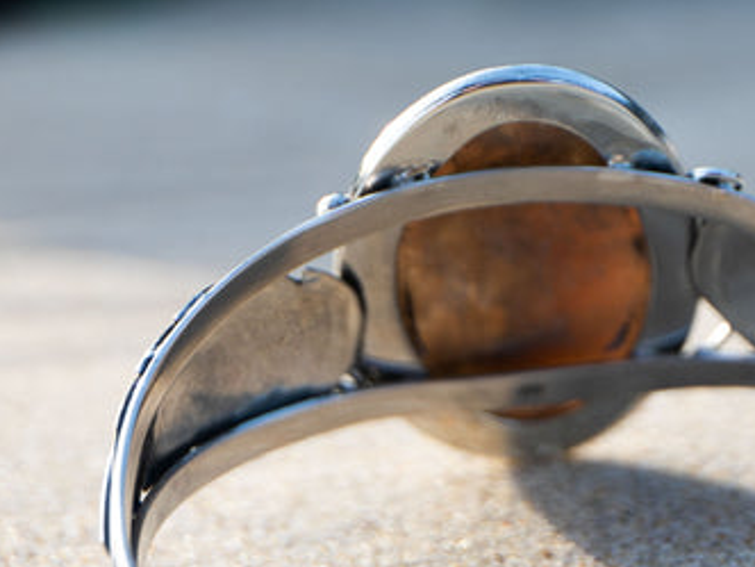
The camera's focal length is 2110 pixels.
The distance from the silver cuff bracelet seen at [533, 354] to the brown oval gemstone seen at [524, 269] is 0.7 cm.
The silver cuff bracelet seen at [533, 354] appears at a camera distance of 15.9 cm.
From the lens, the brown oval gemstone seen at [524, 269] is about 15.6 cm away.
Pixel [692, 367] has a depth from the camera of 16.1 cm.
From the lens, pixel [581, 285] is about 15.7 cm away.
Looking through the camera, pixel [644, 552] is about 15.4 cm away.
